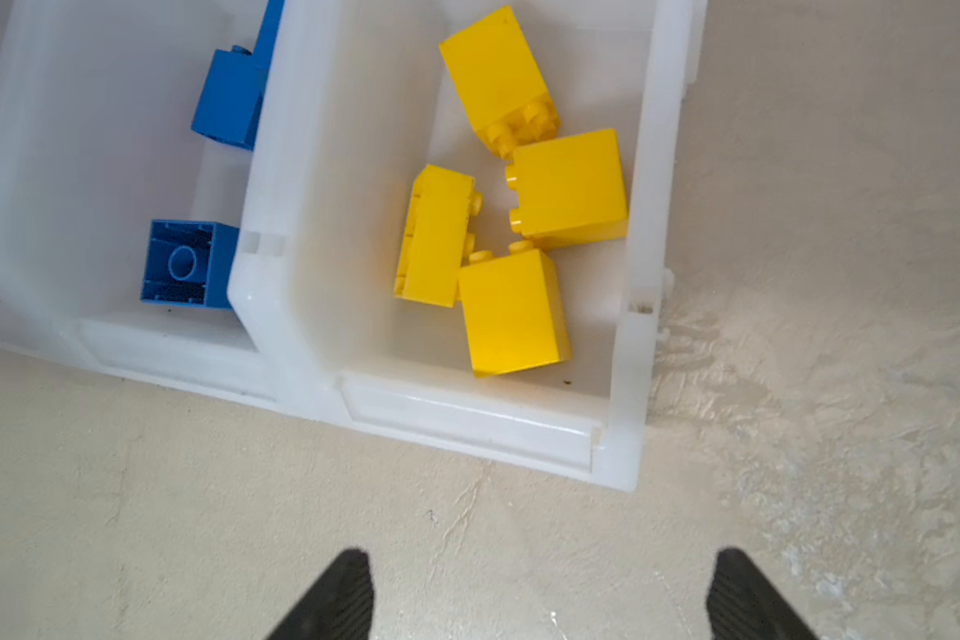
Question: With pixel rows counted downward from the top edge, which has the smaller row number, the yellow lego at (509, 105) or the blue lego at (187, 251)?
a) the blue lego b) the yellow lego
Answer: b

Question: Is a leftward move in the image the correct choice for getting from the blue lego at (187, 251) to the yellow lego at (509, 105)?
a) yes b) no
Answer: b

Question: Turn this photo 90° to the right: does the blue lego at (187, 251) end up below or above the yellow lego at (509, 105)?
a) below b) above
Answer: b

